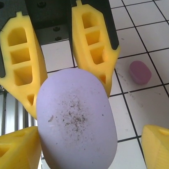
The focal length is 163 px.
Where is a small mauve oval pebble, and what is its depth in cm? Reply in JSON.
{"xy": [140, 72], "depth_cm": 38.0}
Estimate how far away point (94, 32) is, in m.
0.104
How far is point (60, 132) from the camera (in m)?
0.077
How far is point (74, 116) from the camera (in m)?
0.079
